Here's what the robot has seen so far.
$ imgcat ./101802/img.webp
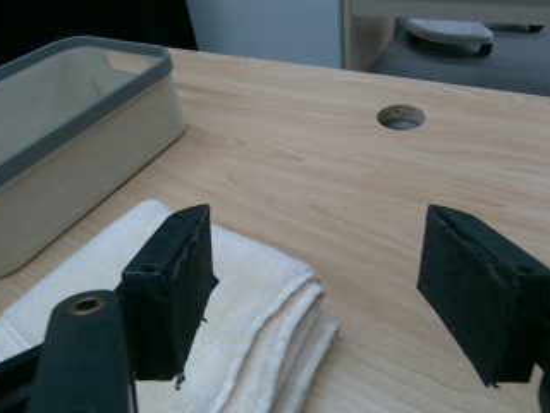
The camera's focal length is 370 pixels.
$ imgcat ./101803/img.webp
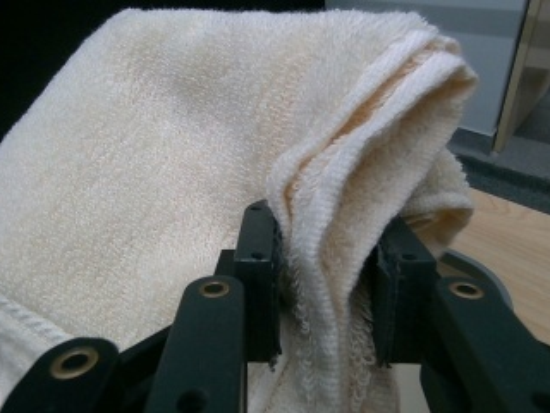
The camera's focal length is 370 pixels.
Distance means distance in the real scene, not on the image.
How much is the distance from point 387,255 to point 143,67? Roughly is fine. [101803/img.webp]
It comes to 9 cm.
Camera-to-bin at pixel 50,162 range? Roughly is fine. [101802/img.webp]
Its depth is about 30 cm.
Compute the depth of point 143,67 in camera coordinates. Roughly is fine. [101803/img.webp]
Point 143,67 sits about 11 cm away.
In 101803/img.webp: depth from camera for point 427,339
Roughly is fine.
Somewhere near 7 cm.
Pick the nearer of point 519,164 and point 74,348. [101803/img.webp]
Going with point 74,348.
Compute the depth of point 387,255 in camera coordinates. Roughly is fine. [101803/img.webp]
That's 8 cm.
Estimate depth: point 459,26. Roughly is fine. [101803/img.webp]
I'd say 115 cm.
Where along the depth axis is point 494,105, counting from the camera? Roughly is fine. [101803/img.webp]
The camera is 121 cm from point 494,105.
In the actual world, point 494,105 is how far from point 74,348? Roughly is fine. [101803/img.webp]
I get 143 cm.
